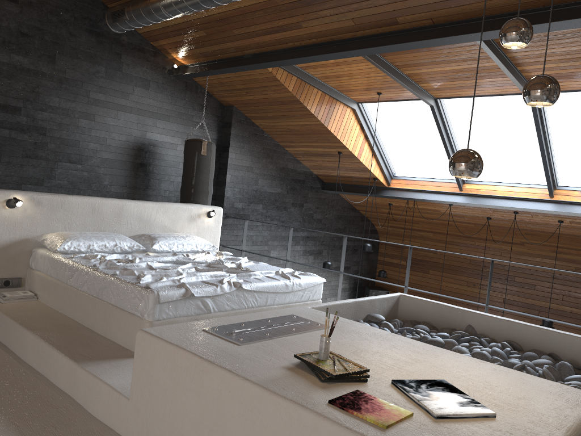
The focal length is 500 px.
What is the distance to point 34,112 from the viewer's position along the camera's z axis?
19.0ft

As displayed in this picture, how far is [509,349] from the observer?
341 centimetres

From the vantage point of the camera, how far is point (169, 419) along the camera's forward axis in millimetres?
2338

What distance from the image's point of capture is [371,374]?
224cm

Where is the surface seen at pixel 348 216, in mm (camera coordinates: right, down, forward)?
(1195, -19, 10337)

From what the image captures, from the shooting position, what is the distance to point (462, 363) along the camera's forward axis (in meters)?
2.56

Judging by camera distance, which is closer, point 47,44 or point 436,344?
point 436,344

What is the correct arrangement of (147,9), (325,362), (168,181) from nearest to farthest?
(325,362)
(147,9)
(168,181)

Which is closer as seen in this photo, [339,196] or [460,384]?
[460,384]

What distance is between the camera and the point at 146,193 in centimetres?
703

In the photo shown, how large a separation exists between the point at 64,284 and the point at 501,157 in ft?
19.5

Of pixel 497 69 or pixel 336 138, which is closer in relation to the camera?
pixel 497 69

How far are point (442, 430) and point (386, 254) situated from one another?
959 centimetres

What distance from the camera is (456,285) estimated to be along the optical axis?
1009 centimetres

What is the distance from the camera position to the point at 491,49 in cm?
495

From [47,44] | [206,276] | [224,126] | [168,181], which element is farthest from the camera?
[224,126]

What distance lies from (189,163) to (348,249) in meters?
4.77

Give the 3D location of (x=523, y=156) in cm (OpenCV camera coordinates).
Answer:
(324, -83, 699)

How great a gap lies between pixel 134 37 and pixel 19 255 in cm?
350

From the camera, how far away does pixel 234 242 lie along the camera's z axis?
8.10 meters

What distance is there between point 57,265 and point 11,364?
959mm

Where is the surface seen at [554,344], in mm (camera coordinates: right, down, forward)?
(1863, 902, 3549)

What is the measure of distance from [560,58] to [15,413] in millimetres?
5479
